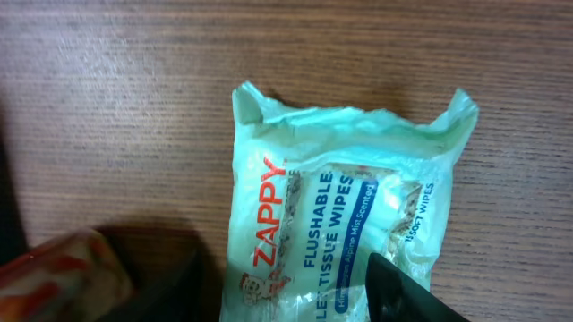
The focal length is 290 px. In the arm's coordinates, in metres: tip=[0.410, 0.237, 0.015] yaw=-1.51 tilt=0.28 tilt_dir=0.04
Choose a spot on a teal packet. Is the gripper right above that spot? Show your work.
Teal packet: at (343, 169)
Going straight down, the gripper lands at: (283, 266)
Gap right in the image: about 0.017 m
Gap up in the image: about 0.034 m
Image right, in the arm's axes = (cos(yaw), sin(yaw)) = (cos(-1.51), sin(-1.51)) = (0.061, -0.998)
Image up, in the arm's axes = (-sin(yaw), cos(yaw)) = (0.998, 0.061)
Move = gap right * image right + gap up * image up = 0.017 * (0.061, -0.998) + 0.034 * (0.998, 0.061) = (0.035, -0.015) m
New position = tip + move = (0.410, 0.237) + (0.035, -0.015) = (0.445, 0.222) m
Length of the move = sqrt(0.035^2 + (-0.015)^2) = 0.038 m
Lined up (within 0.02 m)? 0.038 >= 0.02, so no
